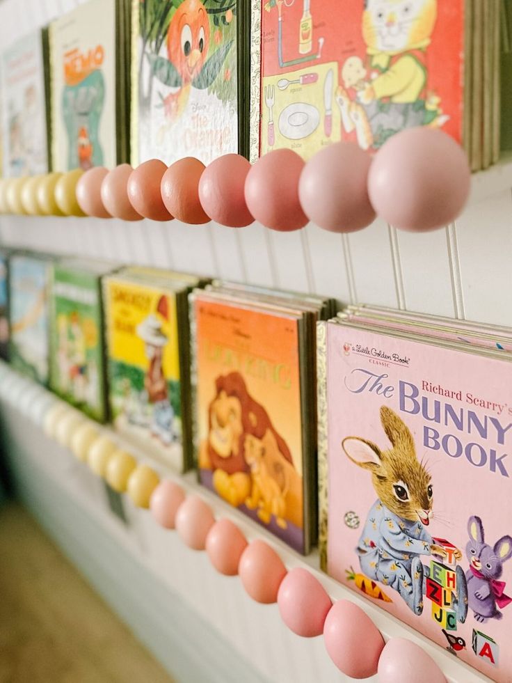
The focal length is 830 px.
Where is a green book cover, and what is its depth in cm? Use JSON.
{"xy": [78, 340], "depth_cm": 103.8}
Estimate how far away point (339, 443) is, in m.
0.684
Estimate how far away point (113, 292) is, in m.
0.947
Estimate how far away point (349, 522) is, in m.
0.689
